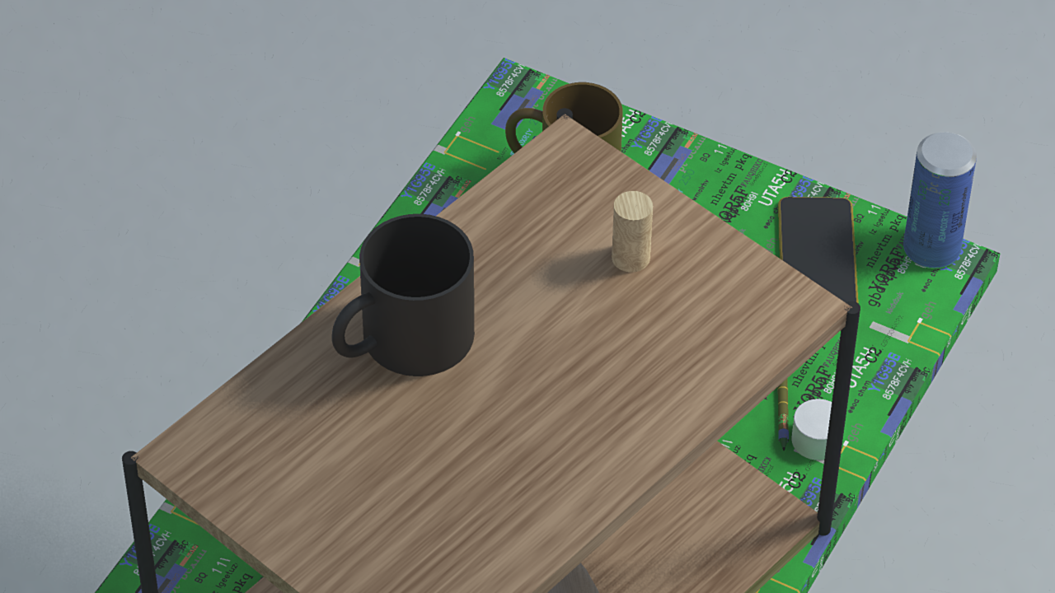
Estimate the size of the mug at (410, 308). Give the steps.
Real span ≈ 12.4 cm
Edges: (391, 371), (439, 218)
Apparent span = √((439 − 391)² + (371 − 218)²) = 160 px
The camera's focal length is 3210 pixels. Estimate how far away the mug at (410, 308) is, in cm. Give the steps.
Distance from the camera = focal length × real span ÷ apparent span = 3210 × 12.4 ÷ 160 = 248.8 cm
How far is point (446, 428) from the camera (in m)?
2.44
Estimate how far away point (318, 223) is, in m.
4.11
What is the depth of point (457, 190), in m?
2.99
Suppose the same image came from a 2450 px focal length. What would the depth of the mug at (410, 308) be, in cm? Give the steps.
Distance from the camera = focal length × real span ÷ apparent span = 2450 × 12.4 ÷ 160 = 189.9 cm
